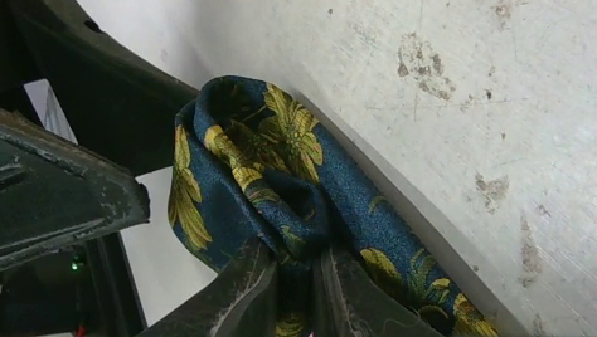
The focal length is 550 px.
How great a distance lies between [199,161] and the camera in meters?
0.152

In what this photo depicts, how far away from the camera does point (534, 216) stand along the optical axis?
0.104 m

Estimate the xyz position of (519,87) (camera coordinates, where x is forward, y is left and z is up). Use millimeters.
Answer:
(108, -44, 16)

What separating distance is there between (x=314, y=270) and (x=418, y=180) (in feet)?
0.109

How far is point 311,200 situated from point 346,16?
5.4cm

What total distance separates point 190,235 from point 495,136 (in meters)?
0.092

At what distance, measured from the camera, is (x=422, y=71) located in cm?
13.1

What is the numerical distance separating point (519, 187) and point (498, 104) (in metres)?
0.018

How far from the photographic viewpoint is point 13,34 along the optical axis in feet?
0.723

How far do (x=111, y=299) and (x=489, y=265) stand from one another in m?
0.309

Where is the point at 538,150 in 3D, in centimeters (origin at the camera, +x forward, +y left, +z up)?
(10.4, -4.6, 0.3)

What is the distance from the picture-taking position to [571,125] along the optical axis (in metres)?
0.098

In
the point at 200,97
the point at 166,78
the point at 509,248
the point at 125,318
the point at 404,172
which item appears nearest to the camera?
the point at 509,248

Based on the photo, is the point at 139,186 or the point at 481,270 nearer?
the point at 481,270

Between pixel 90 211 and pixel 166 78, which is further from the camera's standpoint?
pixel 166 78

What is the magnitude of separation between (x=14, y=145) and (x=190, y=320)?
0.297ft

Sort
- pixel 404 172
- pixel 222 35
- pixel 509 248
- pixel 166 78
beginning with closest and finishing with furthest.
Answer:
pixel 509 248 → pixel 404 172 → pixel 166 78 → pixel 222 35

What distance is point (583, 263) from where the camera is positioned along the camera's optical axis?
0.314 ft

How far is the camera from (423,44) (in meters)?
0.131

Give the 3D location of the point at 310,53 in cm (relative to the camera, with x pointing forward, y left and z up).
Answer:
(17.3, -0.4, 3.6)

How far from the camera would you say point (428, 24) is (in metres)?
0.130

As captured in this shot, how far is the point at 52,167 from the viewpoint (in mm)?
149

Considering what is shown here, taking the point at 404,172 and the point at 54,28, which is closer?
the point at 404,172
